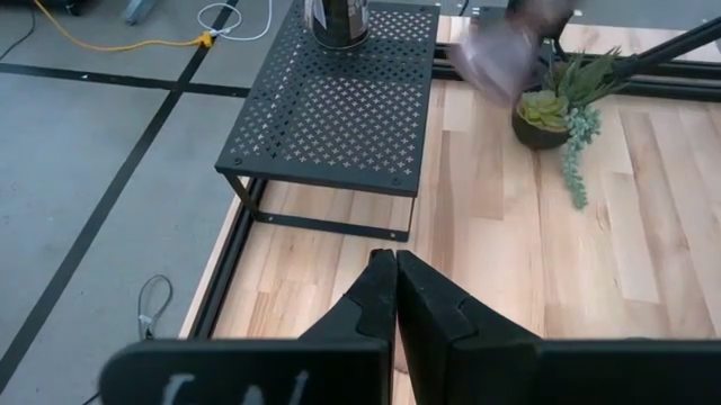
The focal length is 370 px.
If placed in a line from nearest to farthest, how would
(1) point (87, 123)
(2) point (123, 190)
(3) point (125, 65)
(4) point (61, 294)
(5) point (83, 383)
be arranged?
(5) point (83, 383), (4) point (61, 294), (2) point (123, 190), (1) point (87, 123), (3) point (125, 65)

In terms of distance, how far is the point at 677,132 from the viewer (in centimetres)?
55.7

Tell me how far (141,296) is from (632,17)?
2835 mm

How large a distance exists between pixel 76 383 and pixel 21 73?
1.79 m

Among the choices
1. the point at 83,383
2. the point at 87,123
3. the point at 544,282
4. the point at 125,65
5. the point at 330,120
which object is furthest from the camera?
the point at 125,65

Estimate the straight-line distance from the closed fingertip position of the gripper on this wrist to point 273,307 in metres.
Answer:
0.37

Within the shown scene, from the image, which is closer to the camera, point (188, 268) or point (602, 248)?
point (602, 248)

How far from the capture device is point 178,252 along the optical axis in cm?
142.2

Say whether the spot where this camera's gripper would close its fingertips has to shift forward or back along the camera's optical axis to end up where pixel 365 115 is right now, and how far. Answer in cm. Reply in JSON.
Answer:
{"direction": "forward", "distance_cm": 31.0}

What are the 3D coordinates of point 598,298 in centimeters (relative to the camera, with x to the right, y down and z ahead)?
(28.4, 11.3, 43.7)

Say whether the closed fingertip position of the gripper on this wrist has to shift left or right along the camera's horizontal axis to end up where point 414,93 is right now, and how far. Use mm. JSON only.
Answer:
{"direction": "right", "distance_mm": 50}

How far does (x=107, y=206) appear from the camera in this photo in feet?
5.06

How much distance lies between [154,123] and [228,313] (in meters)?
1.67

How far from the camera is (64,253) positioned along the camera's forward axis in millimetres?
1435

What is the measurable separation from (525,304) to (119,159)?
1834mm

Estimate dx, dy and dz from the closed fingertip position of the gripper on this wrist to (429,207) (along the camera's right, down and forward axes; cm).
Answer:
(8.2, -1.7, 40.0)

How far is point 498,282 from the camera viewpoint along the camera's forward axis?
0.45 meters

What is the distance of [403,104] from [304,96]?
0.12 m

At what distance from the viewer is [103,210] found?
153.0cm

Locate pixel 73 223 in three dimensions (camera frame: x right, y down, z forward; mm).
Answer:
(-1210, 74, 1505)

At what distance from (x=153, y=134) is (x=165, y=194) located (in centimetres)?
37.2

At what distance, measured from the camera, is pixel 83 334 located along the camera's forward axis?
127.6 centimetres

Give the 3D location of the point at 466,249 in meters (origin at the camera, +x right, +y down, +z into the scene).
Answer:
(0.135, 0.057, 0.476)

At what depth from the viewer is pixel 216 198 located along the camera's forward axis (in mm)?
1542

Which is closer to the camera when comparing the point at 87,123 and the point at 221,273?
the point at 221,273

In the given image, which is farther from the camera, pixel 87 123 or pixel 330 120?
pixel 87 123

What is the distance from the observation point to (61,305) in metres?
1.33
